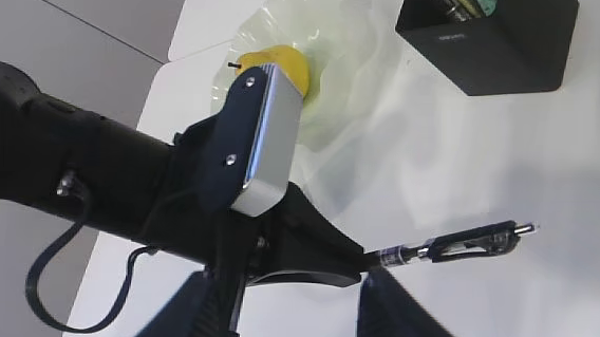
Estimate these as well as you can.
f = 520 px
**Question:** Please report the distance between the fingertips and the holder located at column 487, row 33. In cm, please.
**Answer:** 26.5 cm

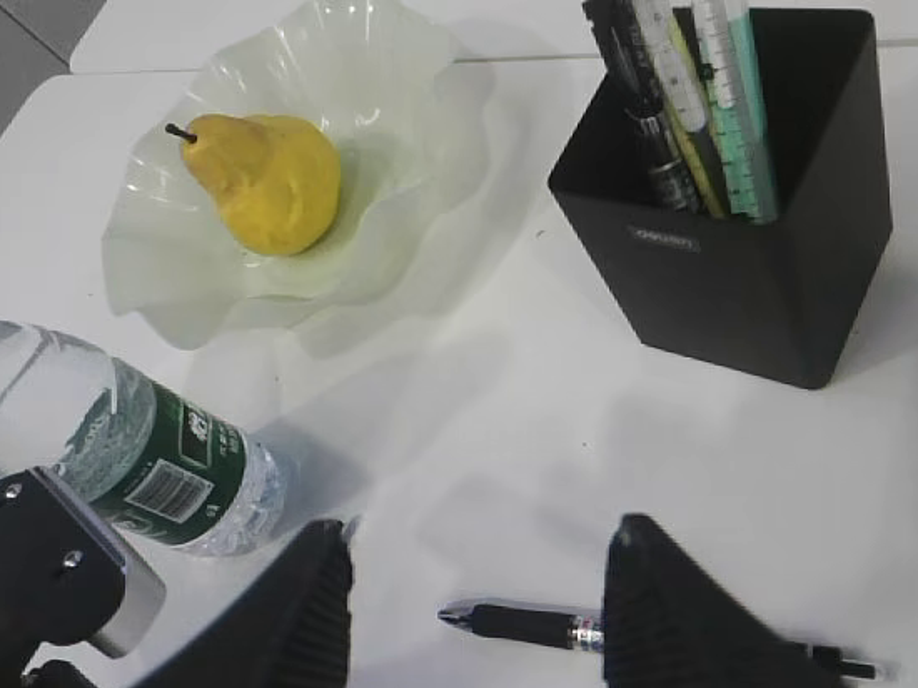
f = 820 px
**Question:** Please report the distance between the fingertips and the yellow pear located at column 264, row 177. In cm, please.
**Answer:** 33.0 cm

